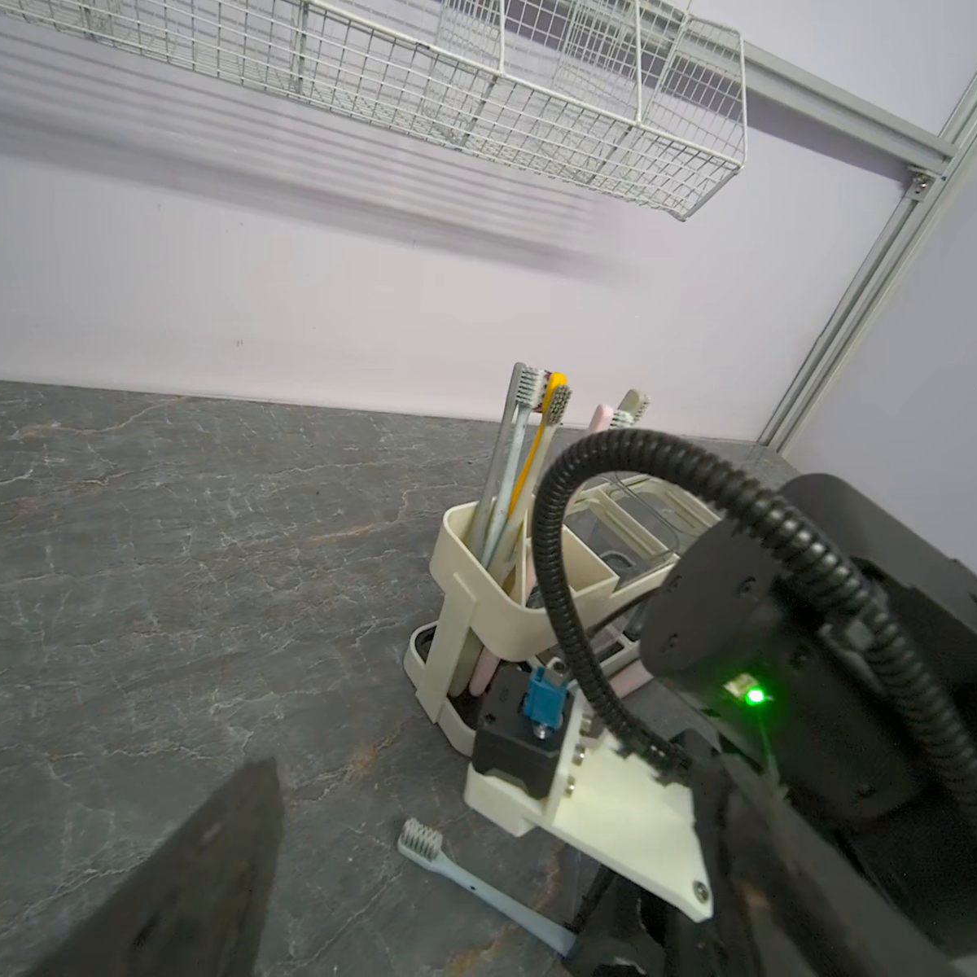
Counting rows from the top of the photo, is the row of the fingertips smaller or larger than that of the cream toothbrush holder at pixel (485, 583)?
The row number is larger for the fingertips.
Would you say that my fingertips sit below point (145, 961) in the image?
No.
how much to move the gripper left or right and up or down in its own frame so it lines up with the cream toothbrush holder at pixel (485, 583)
You'd move 0.3 cm right and 7.8 cm down.
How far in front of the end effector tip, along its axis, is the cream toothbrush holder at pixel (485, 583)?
Approx. 16.1 cm.
